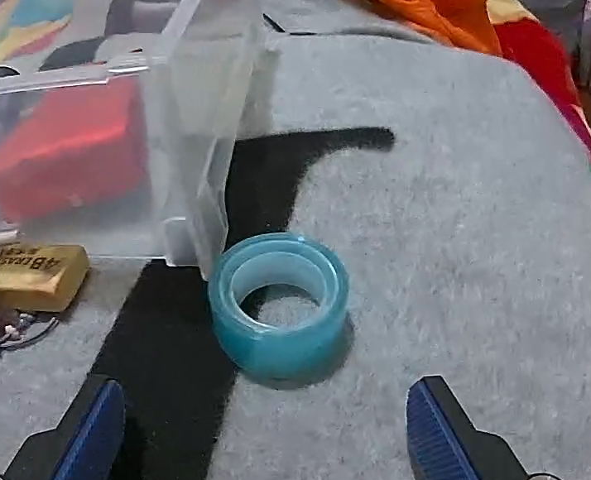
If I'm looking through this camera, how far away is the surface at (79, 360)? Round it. approximately 14 cm
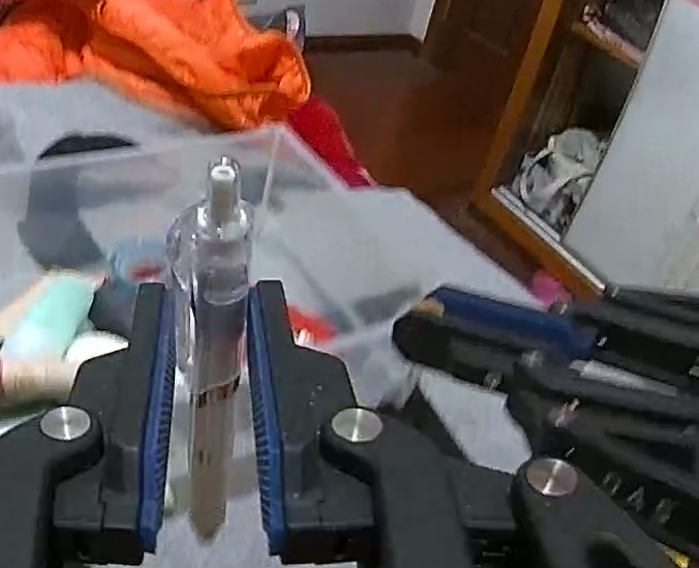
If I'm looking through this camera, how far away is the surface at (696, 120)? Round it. approximately 120 cm
